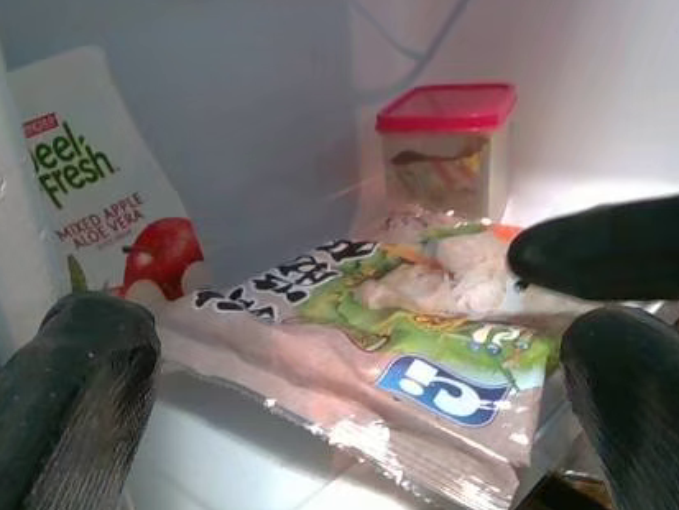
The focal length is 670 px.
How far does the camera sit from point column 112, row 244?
25.1cm.
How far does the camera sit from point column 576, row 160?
41.3cm.
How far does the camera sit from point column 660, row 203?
18.4cm.
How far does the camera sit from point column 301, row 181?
41.0cm.
